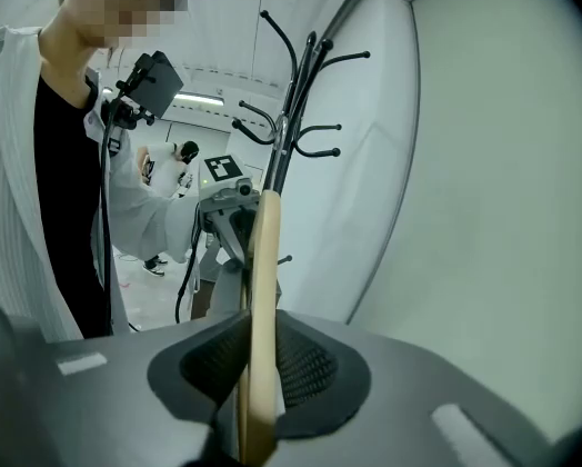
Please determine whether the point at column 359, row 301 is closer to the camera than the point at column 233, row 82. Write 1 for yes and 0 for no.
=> 1
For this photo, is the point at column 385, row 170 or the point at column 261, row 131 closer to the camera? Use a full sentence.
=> Between the point at column 385, row 170 and the point at column 261, row 131, the one that comes first in depth is the point at column 385, row 170.
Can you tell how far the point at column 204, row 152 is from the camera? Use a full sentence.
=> The point at column 204, row 152 lies at roughly 3.86 m from the camera.
